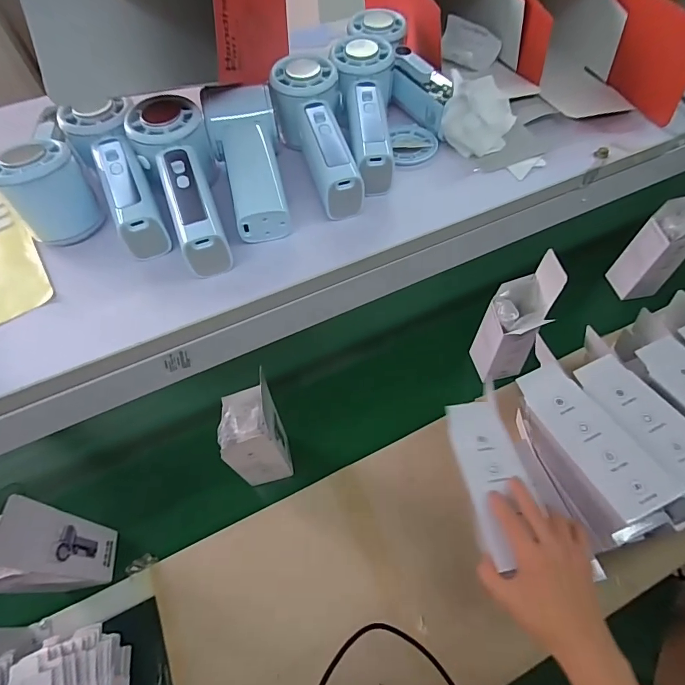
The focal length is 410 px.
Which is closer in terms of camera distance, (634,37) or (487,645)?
(634,37)

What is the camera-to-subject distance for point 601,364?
0.533 metres

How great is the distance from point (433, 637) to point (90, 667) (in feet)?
1.461

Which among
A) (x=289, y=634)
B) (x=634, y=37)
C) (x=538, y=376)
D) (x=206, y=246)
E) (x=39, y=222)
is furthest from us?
(x=289, y=634)

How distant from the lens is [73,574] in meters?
0.547

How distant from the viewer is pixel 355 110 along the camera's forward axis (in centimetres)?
34.6

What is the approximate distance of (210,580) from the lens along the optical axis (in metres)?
0.608

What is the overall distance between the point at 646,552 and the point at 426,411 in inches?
14.10

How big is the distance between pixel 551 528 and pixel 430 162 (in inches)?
14.71

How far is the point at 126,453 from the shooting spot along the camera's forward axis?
818 millimetres

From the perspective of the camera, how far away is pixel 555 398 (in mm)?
513

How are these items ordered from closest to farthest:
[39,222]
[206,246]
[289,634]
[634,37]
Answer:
[206,246] < [39,222] < [634,37] < [289,634]

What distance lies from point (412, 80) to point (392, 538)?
627mm

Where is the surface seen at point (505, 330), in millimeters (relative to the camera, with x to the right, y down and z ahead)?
(252, -18, 633)

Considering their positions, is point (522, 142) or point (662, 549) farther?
point (662, 549)

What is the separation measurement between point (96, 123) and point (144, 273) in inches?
5.02

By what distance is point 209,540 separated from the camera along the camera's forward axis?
632 mm

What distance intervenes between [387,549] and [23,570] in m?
0.482

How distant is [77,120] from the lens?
1.059 feet

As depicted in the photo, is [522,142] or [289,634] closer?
[522,142]

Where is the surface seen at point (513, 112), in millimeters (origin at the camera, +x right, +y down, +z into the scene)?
(160, -215, 382)

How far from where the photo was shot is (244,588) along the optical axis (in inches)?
24.30

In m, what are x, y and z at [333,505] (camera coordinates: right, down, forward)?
(-0.014, 0.276, 0.692)
